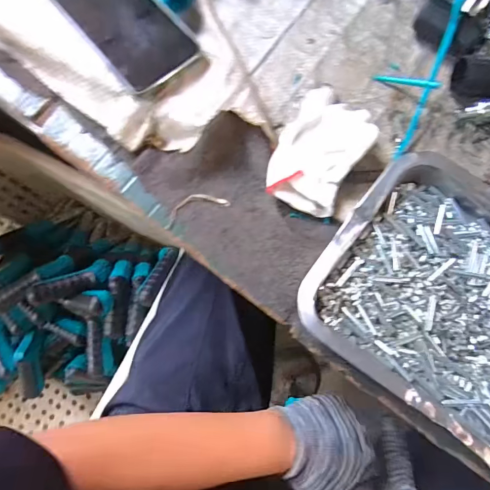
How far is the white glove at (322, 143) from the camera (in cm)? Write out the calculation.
Edges: (347, 106), (288, 205)
Actual span: about 10.4 cm
Span in the image = sqrt((347 - 288)^2 + (205 - 106)^2) = 115 px
Focal length: about 390 px
Depth = focal length * actual span / span in the image = 390 * 10.4 / 115 = 35.3 cm
